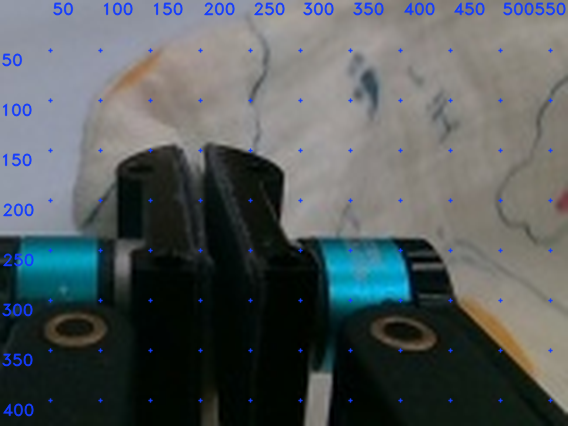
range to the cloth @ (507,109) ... 0.238 m
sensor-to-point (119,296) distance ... 0.080 m
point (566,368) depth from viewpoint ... 0.237 m
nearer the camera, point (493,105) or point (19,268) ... Point (19,268)
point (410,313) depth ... 0.078 m
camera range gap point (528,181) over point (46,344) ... 0.184 m
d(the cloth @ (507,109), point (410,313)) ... 0.173 m
